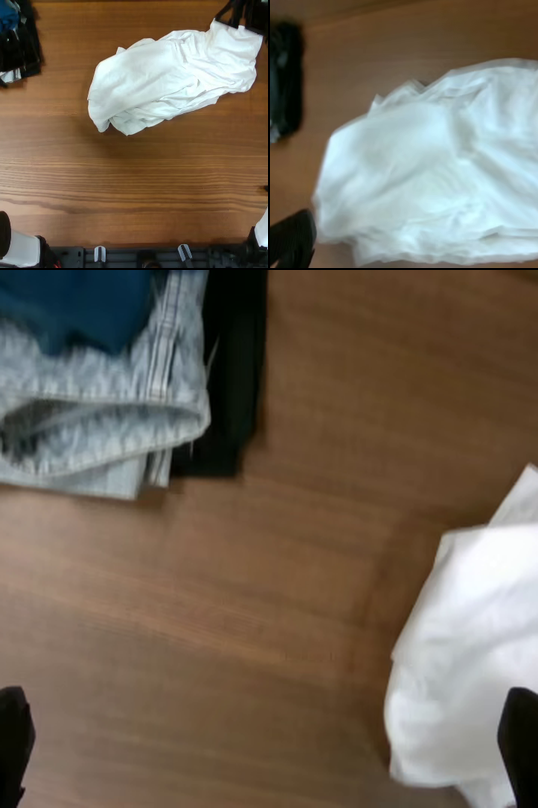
my fingertips and the shirt seen at (498, 149), less than 41cm apart? Return JSON.
=> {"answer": true}
